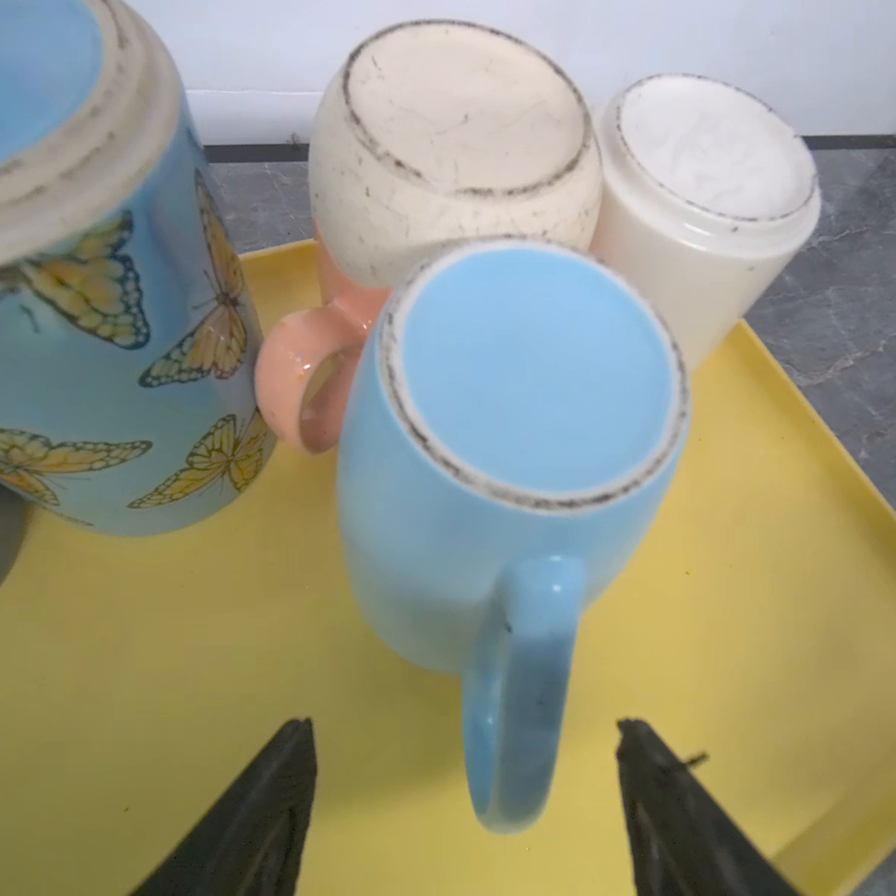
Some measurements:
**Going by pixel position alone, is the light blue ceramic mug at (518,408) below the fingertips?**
no

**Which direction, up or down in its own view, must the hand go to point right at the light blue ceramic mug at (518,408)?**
up

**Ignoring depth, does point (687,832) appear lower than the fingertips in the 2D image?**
yes

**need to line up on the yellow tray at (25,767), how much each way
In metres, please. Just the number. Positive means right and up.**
-0.119, -0.044

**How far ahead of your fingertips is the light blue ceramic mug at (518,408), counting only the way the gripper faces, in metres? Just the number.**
0.019

